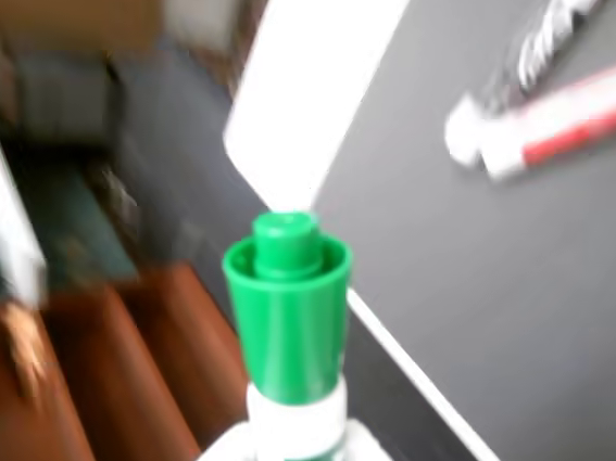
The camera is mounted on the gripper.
Q: How far does the spot at (528,433) lie from the point of view of this shot, in cm? Just the number.
A: 23.7
Q: Please identify which of the spot at (482,324) and the spot at (102,402) is nearest the camera.
A: spot at (482,324)
Q: The spot at (529,135) closer than the spot at (445,301)? (yes/no)
A: Yes
Q: Find the distance between the spot at (551,350) and the camera. Report lengths in cm. Just the number.
A: 22.2
Q: camera to the spot at (68,194) distance pls
Report lengths in cm. Just the number.
A: 264.3
